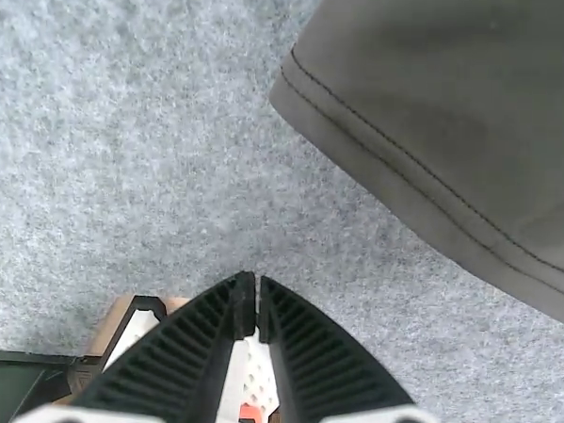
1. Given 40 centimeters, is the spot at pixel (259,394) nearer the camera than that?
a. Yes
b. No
a
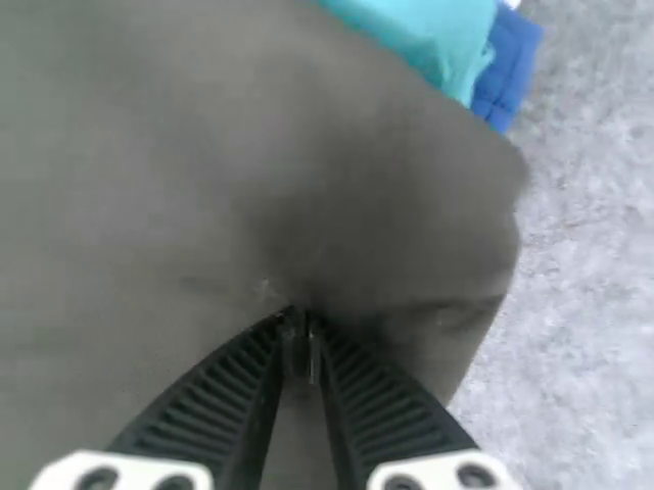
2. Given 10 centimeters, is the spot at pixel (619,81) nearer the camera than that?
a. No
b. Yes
a
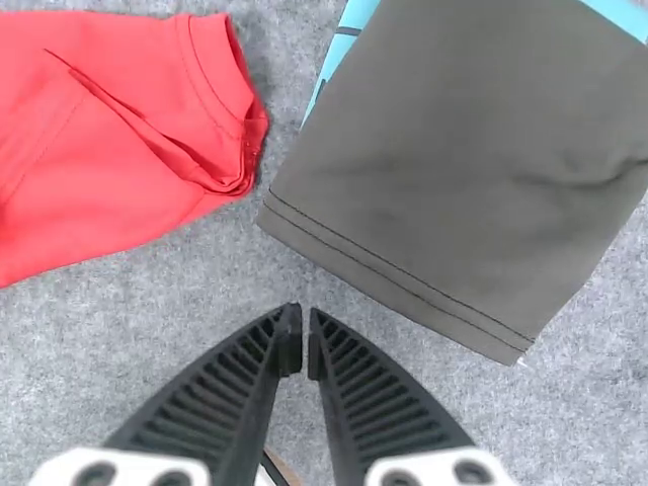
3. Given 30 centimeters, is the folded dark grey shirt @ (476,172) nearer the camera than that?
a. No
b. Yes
b
